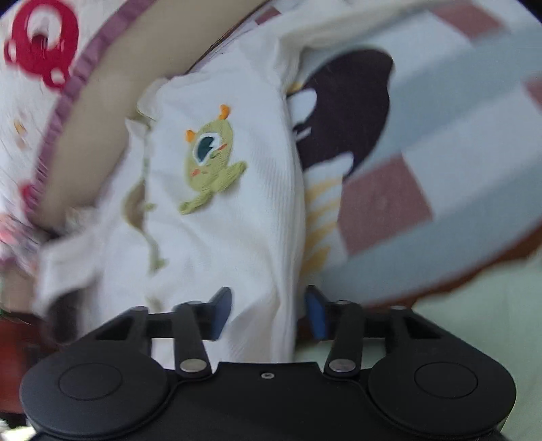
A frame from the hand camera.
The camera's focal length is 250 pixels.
(1) Is the separation between the point at (x=125, y=95) and the camera under 68 cm?
Solution: yes
(2) Which lies at the greater depth: the point at (x=354, y=96) or the point at (x=181, y=265)?
Solution: the point at (x=181, y=265)
(3) When you look at this photo, can you tell me which of the two, the point at (x=475, y=169) or the point at (x=320, y=202), is positioned farther away from the camera that took it?
Solution: the point at (x=320, y=202)
(4) Determine the distance from the point at (x=234, y=229) to the point at (x=354, y=96).
Solution: 17.0 cm
